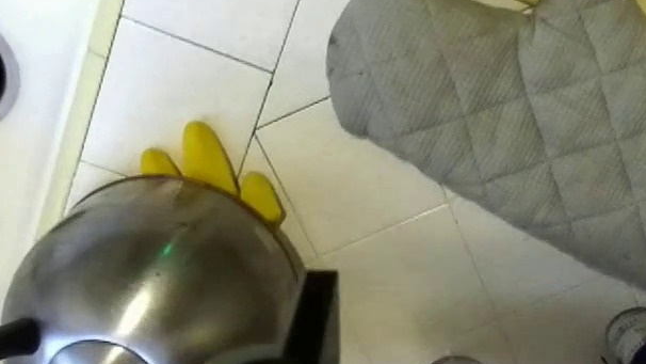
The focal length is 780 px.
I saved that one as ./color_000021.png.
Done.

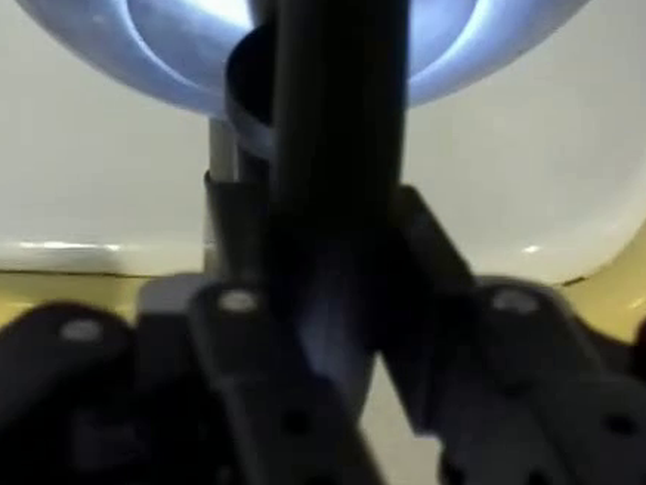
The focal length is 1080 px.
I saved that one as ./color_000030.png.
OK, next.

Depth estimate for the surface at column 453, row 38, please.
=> Estimated at 23.4 centimetres.
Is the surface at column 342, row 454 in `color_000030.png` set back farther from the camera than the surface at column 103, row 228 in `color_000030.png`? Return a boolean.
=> False
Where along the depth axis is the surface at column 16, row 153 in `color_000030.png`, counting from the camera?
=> It's 49.2 centimetres away.
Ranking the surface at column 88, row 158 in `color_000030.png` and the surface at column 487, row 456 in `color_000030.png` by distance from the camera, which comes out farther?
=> The surface at column 88, row 158 in `color_000030.png` is further away.
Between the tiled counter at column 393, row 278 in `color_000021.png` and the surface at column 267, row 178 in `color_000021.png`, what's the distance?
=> It's about 12.5 centimetres.
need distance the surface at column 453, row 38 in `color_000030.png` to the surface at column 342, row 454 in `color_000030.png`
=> That's roughly 15.2 centimetres.
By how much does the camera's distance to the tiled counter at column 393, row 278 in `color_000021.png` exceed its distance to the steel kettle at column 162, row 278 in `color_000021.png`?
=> Something like 13.0 centimetres.
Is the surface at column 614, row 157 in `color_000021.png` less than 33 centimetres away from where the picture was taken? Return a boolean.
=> False
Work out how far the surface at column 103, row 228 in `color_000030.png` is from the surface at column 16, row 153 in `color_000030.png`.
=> Somewhere around 5.5 centimetres.
